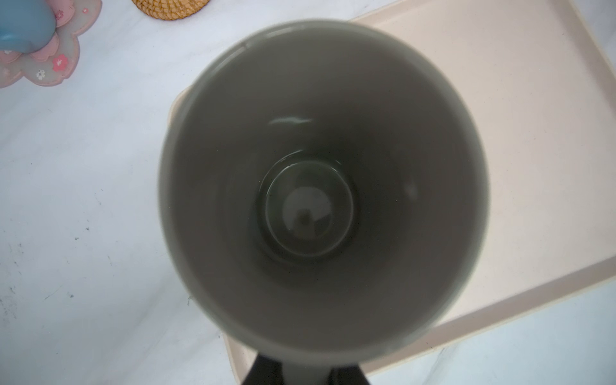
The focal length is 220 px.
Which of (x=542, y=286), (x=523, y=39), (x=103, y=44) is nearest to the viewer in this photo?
(x=542, y=286)

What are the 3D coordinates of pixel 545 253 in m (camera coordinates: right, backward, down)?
(0.198, -0.177, 0.051)

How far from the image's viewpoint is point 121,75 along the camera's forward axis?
0.744 ft

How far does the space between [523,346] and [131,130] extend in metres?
0.39

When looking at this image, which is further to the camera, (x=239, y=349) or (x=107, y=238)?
(x=107, y=238)

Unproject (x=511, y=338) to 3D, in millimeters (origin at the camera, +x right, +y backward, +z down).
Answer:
(167, -174, 114)

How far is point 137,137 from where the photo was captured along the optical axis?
0.22 m

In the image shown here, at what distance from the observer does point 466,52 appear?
0.20m

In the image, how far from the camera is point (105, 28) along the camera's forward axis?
0.23 m

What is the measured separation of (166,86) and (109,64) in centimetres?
7.0

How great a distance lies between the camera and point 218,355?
187mm

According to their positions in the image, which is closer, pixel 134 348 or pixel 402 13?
pixel 134 348

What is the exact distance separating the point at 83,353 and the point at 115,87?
0.24 m

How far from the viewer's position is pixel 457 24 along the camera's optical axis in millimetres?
208

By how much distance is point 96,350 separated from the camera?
0.635 ft

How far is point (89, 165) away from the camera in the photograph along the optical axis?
0.709 feet

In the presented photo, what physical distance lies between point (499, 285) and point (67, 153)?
0.42m

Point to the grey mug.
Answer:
(320, 186)
